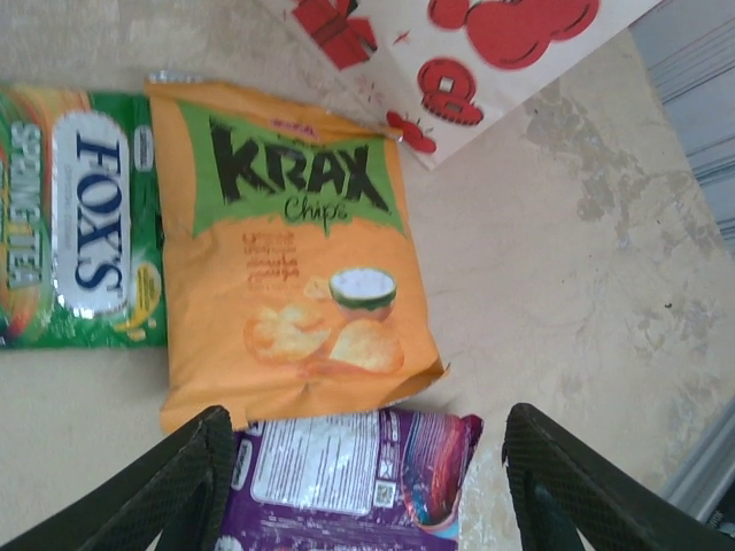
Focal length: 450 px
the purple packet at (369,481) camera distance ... 23.2 centimetres
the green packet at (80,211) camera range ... 20.4 centimetres
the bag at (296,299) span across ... 13.9 centimetres
